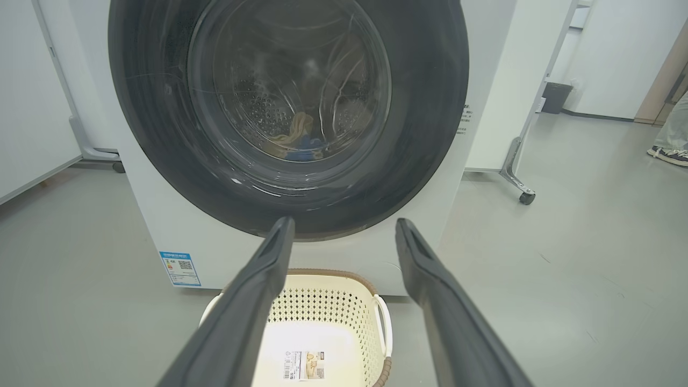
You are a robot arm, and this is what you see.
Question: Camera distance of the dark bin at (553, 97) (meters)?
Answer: 2.78 m

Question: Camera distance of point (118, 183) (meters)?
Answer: 1.09 m

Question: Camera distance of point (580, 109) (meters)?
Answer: 2.85 m

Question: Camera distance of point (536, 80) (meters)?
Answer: 1.05 m

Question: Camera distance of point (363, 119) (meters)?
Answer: 0.43 m

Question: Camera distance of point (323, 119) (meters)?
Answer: 0.46 m

